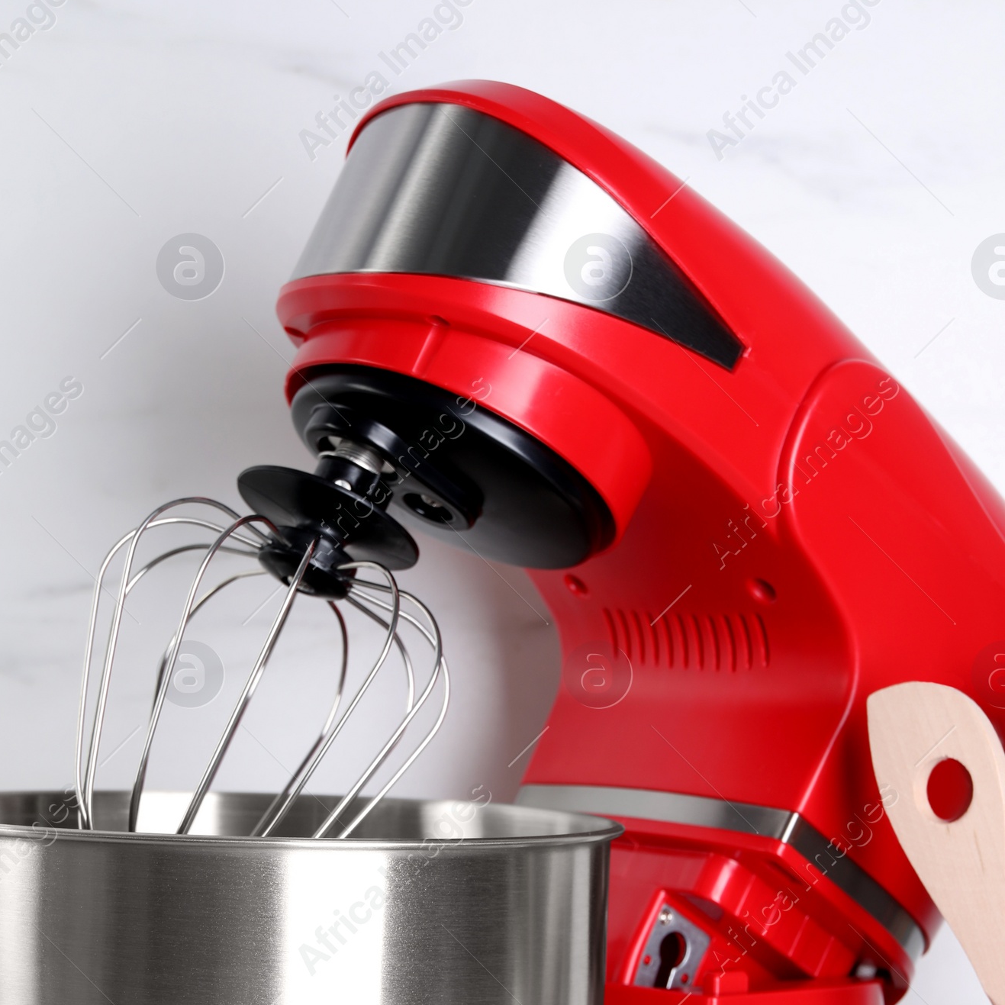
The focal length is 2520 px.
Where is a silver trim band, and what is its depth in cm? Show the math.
Location: (500, 223)
Edge pixels: (346, 169), (738, 340)
Span in pixels = √((738 − 346)² + (340 − 169)²) = 428 px
True span ≈ 12.2 cm
Depth = focal length × true span ÷ span in pixels = 2520 × 12.2 ÷ 428 = 71.8 cm
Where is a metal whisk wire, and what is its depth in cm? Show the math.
Location: (194, 600)
Edge pixels: (88, 633), (447, 696)
Span in pixels = √((447 − 88)² + (696 − 633)²) = 364 px
True span ≈ 12.6 cm
Depth = focal length × true span ÷ span in pixels = 2520 × 12.6 ÷ 364 = 87.2 cm
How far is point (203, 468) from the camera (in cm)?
96.2
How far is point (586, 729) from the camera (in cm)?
83.9
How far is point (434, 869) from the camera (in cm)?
66.3
